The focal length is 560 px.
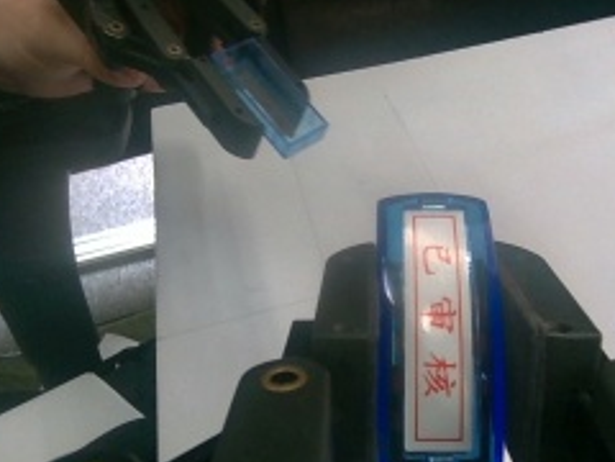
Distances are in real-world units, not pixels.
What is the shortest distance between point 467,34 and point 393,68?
2.177ft

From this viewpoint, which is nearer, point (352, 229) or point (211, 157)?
point (352, 229)

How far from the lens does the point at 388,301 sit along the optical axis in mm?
91

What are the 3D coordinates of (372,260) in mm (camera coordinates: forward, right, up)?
(99, 12, -5)

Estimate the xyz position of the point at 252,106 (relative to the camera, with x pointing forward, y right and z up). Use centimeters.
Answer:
(23.1, -2.1, 5.0)

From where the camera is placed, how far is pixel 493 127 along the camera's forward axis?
431 millimetres

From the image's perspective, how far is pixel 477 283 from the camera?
89mm

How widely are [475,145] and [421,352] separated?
14.18 inches

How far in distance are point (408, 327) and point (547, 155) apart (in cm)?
35.6

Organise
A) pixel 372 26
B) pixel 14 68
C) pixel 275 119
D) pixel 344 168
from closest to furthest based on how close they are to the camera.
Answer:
pixel 275 119 < pixel 14 68 < pixel 344 168 < pixel 372 26

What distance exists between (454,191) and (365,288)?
12.43 inches

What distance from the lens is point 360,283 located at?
9.1 cm

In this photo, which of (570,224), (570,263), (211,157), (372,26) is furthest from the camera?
(372,26)

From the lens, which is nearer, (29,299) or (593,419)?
(593,419)

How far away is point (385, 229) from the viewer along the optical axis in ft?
0.324

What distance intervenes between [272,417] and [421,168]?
36.5cm

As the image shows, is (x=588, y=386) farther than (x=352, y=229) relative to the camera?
No

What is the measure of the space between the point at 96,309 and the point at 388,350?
1.371 metres

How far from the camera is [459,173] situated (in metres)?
0.399

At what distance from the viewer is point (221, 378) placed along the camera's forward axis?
313 millimetres

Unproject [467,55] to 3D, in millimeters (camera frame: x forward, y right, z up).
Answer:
(511, 150, 164)

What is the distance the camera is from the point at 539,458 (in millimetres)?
74

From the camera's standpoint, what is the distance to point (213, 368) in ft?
1.045
